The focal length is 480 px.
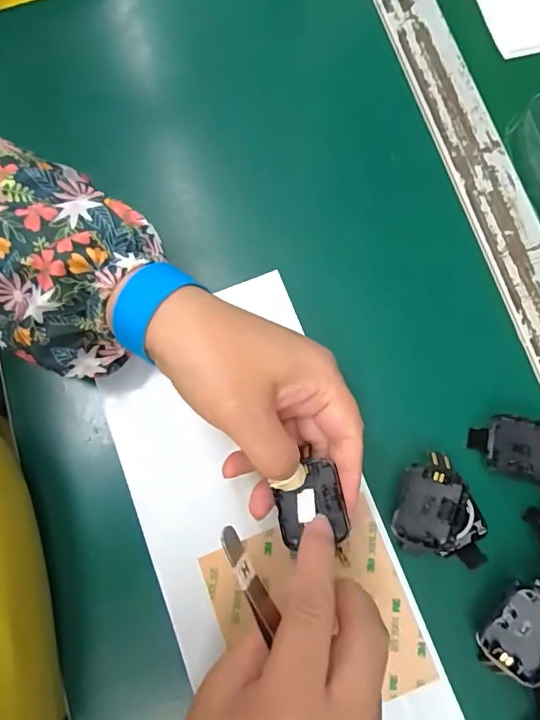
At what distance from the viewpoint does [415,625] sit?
0.850ft

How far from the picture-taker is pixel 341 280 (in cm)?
56.7

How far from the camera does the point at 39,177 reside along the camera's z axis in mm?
240

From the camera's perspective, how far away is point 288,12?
15.38 inches

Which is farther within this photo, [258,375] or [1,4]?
[1,4]

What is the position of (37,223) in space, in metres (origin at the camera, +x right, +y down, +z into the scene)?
(-0.109, -0.064, 0.228)

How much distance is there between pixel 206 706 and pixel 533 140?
1.201 feet

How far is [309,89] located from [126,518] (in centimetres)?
40.6

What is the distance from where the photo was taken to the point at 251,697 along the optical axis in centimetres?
18.1

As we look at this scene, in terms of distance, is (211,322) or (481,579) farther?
(481,579)

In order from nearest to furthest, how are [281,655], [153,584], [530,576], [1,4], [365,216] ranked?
[281,655] → [530,576] → [153,584] → [1,4] → [365,216]

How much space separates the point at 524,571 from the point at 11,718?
0.255 meters

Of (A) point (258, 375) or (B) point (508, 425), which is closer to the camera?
(A) point (258, 375)

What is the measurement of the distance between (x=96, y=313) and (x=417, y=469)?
0.182m

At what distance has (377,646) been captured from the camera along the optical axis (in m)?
0.189

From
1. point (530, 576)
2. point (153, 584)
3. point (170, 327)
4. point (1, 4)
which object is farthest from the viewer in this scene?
point (1, 4)

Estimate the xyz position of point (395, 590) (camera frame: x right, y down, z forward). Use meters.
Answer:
(0.068, 0.125, 0.262)

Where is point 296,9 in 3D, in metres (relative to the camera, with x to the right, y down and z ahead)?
(0.021, -0.280, 0.388)

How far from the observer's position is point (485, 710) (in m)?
0.249

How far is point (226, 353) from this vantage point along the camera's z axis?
213 mm

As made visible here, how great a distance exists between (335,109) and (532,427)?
1.144 ft

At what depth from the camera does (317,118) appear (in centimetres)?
47.9

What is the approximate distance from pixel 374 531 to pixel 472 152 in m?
0.248
